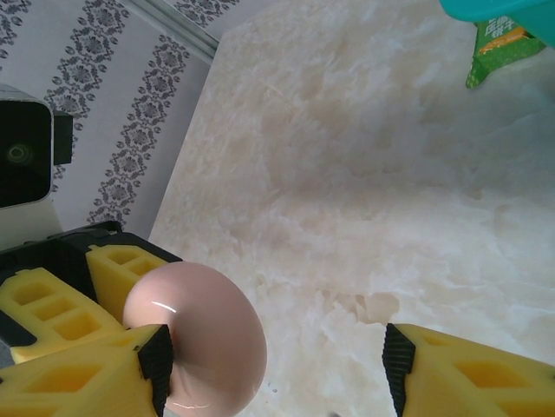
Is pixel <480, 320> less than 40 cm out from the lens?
Yep.

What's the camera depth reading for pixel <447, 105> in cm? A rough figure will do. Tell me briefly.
27 cm.

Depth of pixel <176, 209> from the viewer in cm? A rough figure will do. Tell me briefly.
I'd estimate 61 cm.

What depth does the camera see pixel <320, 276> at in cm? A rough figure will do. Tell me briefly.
Estimated at 32 cm.

